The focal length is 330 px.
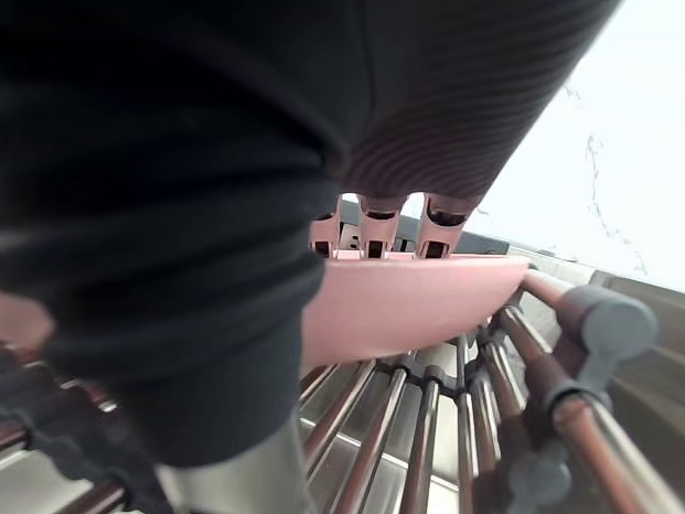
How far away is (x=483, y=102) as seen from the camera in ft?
0.233

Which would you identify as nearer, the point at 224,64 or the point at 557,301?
the point at 224,64

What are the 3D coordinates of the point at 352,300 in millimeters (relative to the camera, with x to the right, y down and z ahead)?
(3, 14, 101)

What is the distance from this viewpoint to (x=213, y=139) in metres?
0.043

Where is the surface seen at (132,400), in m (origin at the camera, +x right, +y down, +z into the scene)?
(-0.032, 0.022, 0.050)

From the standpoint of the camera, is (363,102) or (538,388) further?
(538,388)

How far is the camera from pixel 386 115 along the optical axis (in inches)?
2.79

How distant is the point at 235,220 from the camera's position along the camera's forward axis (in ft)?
0.152

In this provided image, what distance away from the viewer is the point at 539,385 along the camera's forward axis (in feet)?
0.289

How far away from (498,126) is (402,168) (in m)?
0.023

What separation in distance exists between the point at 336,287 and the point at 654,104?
390 mm

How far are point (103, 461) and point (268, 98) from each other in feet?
0.431

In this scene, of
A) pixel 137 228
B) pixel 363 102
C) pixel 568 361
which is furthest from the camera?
pixel 568 361

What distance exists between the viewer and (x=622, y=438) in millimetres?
69

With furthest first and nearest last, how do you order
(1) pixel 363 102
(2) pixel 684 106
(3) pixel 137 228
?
(2) pixel 684 106, (1) pixel 363 102, (3) pixel 137 228

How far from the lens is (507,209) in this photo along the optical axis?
365 millimetres

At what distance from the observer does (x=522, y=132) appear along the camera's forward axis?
0.276ft

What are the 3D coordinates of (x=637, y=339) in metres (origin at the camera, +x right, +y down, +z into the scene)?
(0.071, 0.020, 0.081)

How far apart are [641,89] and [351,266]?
1.252 ft

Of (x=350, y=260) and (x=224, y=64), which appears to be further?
(x=350, y=260)

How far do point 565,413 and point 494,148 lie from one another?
0.066 meters

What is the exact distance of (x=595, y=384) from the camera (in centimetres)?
8.1

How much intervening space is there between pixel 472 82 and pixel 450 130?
13 millimetres
